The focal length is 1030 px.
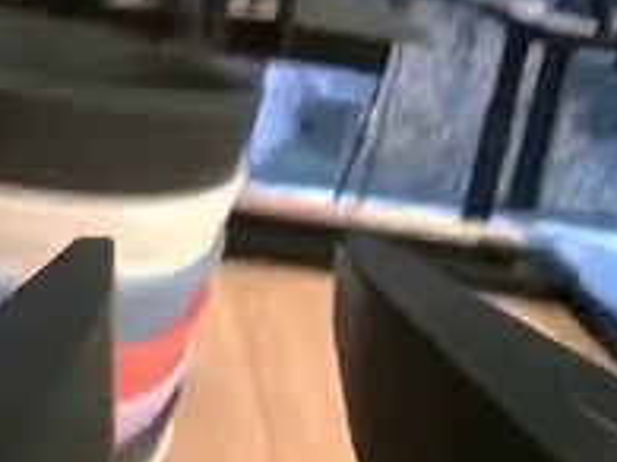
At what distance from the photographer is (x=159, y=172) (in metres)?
0.229

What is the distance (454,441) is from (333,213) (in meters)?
0.824

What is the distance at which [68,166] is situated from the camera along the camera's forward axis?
0.701ft

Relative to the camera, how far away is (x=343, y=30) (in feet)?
3.882

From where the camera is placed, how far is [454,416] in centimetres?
8.0

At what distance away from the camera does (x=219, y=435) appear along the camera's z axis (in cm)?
53.4

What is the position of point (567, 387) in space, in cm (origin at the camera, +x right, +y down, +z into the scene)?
(1.7, 1.1, 7.7)

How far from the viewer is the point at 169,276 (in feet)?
0.823

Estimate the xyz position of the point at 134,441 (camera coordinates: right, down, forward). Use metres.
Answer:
(-0.047, 0.055, 0.277)

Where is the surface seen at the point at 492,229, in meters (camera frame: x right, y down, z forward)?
(0.157, -0.005, 0.950)

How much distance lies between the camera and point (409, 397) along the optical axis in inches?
3.47

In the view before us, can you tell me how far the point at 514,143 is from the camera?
3.106 m

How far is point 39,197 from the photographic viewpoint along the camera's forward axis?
21.4cm
